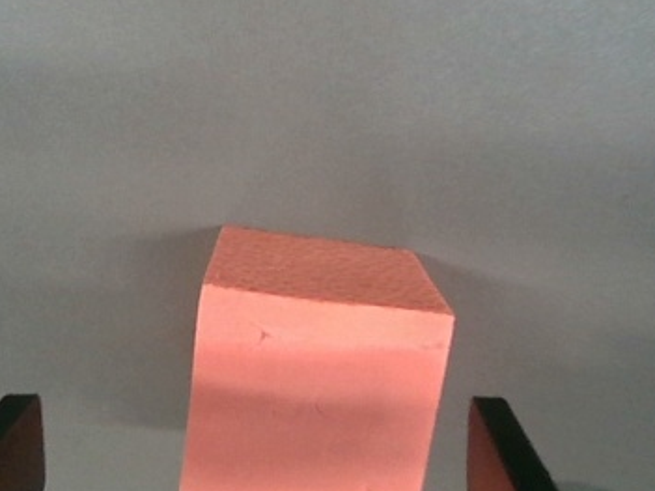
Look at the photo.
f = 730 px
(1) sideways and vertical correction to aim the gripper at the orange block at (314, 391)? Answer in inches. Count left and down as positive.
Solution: [-0.5, -0.4]
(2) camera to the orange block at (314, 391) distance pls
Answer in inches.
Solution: 6.4
